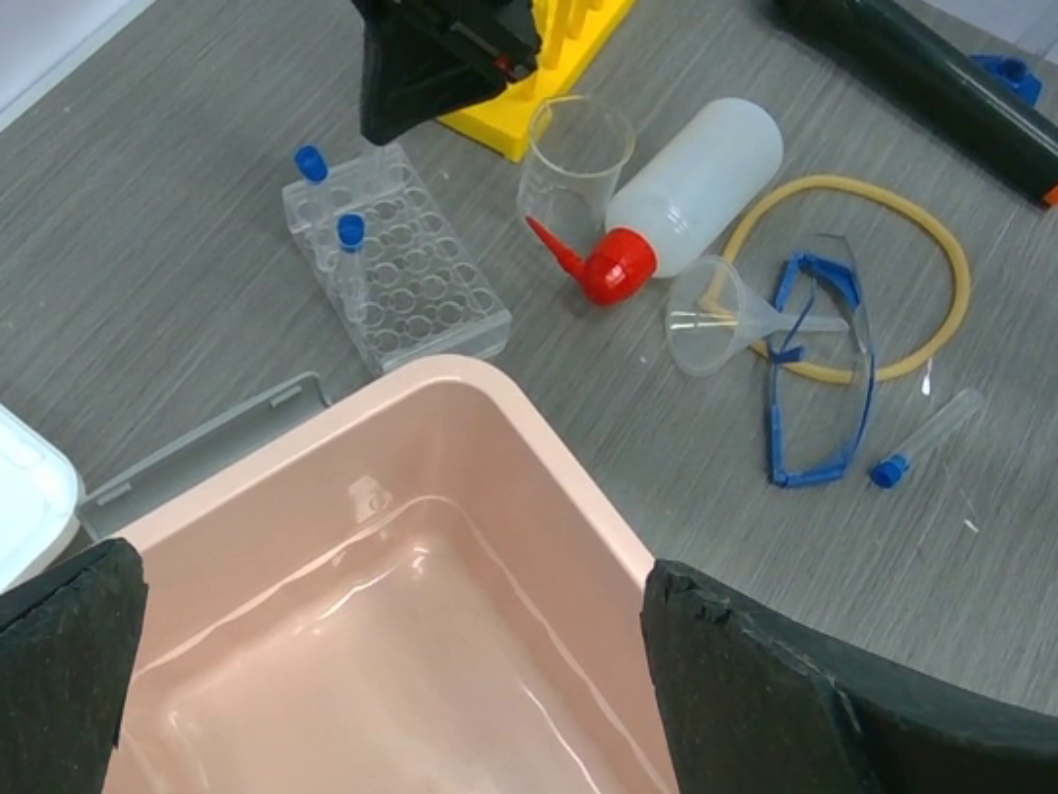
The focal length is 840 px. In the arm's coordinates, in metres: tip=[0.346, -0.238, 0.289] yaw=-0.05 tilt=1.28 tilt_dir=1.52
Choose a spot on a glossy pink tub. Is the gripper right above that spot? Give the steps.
Glossy pink tub: pixel (393, 767)
Where the gripper would land: (397, 736)
Offset right in the image ≈ -0.001 m
Offset up in the image ≈ -0.014 m
Image right, in the arm's axes = (cos(yaw), sin(yaw)) = (cos(-0.05), sin(-0.05)) = (0.999, -0.050)
Image up, in the arm's axes = (-sin(yaw), cos(yaw)) = (0.050, 0.999)
Move = offset right × image right + offset up × image up = -0.001 × (0.999, -0.050) + (-0.014) × (0.050, 0.999) = (-0.002, -0.014) m
Target = tip + move = (0.346, -0.238) + (-0.002, -0.014) = (0.344, -0.252) m
Length of the move = √((-0.002)² + (-0.014)²) = 0.014 m
Lined up (within 0.02 m)? 0.014 < 0.02, so yes
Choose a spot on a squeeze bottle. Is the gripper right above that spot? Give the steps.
Squeeze bottle: pixel (714, 166)
Where the gripper would land: (397, 736)
Offset right in the image ≈ 0.176 m
Offset up in the image ≈ 0.298 m
Image right, in the arm's axes = (cos(yaw), sin(yaw)) = (cos(-0.05), sin(-0.05)) = (0.999, -0.050)
Image up, in the arm's axes = (-sin(yaw), cos(yaw)) = (0.050, 0.999)
Move = offset right × image right + offset up × image up = 0.176 × (0.999, -0.050) + 0.298 × (0.050, 0.999) = (0.191, 0.289) m
Target = tip + move = (0.346, -0.238) + (0.191, 0.289) = (0.537, 0.051) m
Length of the move = √(0.191² + 0.289²) = 0.346 m
Lined up (within 0.02 m)? 0.346 ≥ 0.02, so no
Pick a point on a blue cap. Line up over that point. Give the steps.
Blue cap: pixel (891, 468)
Where the gripper would land: (397, 736)
Offset right in the image ≈ 0.264 m
Offset up in the image ≈ 0.136 m
Image right, in the arm's axes = (cos(yaw), sin(yaw)) = (cos(-0.05), sin(-0.05)) = (0.999, -0.050)
Image up, in the arm's axes = (-sin(yaw), cos(yaw)) = (0.050, 0.999)
Move = offset right × image right + offset up × image up = 0.264 × (0.999, -0.050) + 0.136 × (0.050, 0.999) = (0.271, 0.123) m
Target = tip + move = (0.346, -0.238) + (0.271, 0.123) = (0.617, -0.115) m
Length of the move = √(0.271² + 0.123²) = 0.298 m
Lined up before moving (within 0.02 m)? 0.298 ≥ 0.02, so no
